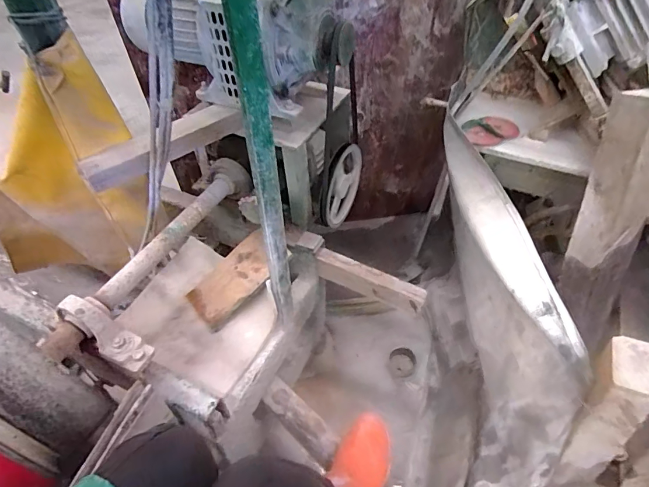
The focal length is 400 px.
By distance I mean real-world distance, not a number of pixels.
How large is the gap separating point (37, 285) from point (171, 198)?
908 millimetres

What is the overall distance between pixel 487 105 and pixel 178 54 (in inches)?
29.31

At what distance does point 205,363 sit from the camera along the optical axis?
0.858m

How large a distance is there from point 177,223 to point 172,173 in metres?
0.630

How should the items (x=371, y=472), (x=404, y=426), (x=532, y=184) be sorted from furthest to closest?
(x=404, y=426) → (x=532, y=184) → (x=371, y=472)

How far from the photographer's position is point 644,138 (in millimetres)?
650

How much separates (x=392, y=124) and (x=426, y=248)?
48.5 centimetres

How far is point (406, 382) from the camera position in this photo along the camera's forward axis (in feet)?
4.110

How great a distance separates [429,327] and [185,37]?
105.7 cm

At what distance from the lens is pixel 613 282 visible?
81.5cm

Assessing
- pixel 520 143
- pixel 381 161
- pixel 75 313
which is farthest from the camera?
pixel 381 161

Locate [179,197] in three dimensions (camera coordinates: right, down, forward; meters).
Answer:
(-0.385, -0.122, 1.074)

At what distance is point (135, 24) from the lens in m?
0.891

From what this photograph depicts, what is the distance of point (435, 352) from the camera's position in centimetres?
127.5

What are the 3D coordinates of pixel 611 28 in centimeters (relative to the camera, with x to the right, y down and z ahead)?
(49.4, -37.0, 69.7)

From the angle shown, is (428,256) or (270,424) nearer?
(270,424)

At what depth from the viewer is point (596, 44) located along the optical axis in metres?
0.721

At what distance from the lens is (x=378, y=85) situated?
120.0 centimetres

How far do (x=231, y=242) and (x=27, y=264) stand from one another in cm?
63.7

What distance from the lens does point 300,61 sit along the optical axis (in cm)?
77.1

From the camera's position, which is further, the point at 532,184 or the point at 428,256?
the point at 428,256

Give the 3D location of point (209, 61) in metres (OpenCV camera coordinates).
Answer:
(-0.229, -0.364, 0.807)

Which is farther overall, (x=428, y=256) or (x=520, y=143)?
(x=428, y=256)
